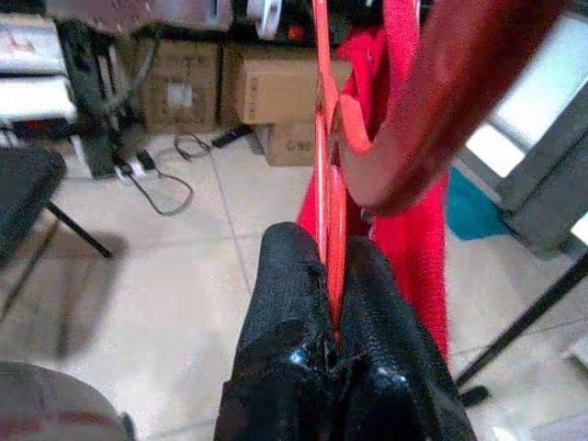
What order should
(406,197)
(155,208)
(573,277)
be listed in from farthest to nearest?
(155,208) > (573,277) > (406,197)

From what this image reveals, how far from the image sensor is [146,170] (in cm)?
127.3

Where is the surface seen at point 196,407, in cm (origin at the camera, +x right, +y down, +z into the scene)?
(-21.0, 40.7, 78.2)

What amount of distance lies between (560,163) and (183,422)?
131.0 centimetres

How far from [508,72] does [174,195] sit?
48.51 inches

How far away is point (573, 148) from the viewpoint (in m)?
1.150

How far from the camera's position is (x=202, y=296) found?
948mm

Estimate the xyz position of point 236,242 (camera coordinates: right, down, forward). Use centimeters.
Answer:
(-17.0, 7.8, 108.0)

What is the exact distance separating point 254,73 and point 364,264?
4.201 feet

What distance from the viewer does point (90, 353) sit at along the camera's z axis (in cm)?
82.6

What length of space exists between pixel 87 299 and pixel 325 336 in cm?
101.2

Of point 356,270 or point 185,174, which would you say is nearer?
point 356,270

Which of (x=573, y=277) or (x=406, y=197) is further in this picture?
(x=573, y=277)

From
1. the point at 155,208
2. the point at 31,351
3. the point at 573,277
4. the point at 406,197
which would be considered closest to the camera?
the point at 406,197

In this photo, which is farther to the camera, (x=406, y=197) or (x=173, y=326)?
(x=173, y=326)

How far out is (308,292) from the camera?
66 millimetres

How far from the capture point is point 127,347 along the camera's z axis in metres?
0.844

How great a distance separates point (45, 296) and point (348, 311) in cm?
105.4

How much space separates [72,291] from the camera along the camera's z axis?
917mm

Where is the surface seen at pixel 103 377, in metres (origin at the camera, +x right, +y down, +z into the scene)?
(-0.415, 0.350, 0.798)

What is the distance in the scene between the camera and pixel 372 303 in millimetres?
65

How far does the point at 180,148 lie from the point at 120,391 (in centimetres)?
88.4

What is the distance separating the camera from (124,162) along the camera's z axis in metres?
1.256
